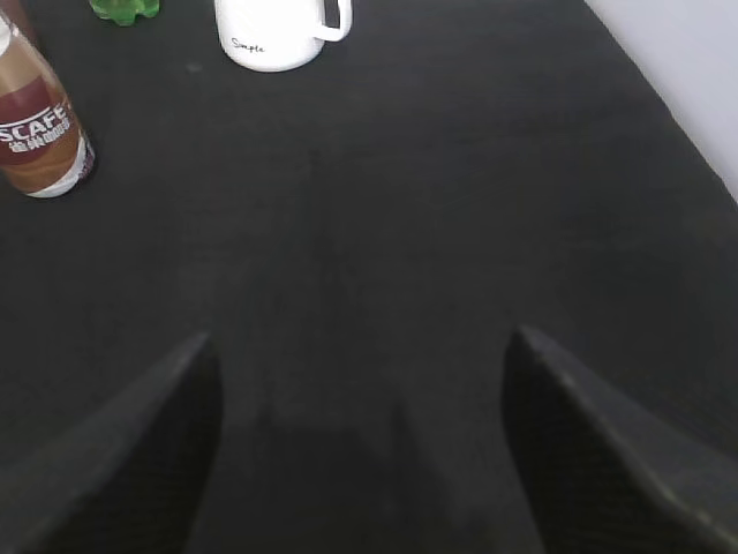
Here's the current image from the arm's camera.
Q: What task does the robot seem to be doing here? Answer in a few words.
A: Unclear, perhaps moving tabletop items
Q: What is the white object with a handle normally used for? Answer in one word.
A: Drinking
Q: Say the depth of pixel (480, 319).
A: ~28.8 cm
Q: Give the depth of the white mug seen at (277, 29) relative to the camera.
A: ~37.9 cm
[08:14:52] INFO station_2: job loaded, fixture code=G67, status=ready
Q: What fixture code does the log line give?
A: The fixture code in the log line is G67.
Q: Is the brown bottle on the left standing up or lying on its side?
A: The brown bottle is standing upright.
